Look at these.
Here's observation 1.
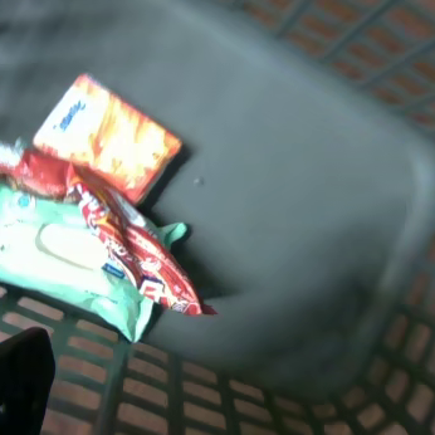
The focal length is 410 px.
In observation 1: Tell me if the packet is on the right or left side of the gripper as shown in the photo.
left
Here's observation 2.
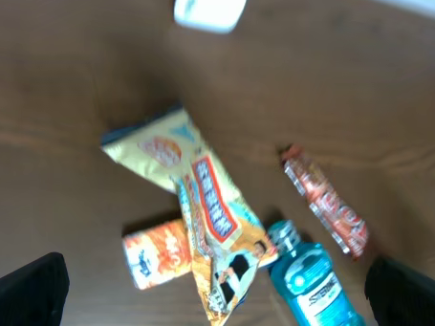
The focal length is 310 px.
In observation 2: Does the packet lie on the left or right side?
right
